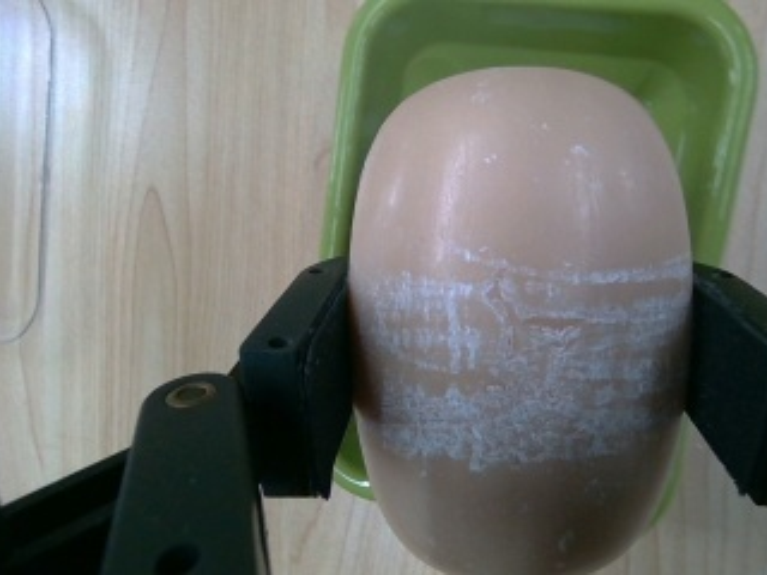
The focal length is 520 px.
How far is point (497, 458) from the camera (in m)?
0.070
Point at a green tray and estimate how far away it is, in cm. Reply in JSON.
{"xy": [667, 46], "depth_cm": 11.5}
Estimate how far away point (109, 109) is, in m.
0.168
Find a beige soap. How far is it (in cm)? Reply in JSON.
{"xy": [521, 271], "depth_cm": 6.5}
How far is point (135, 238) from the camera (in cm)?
17.2
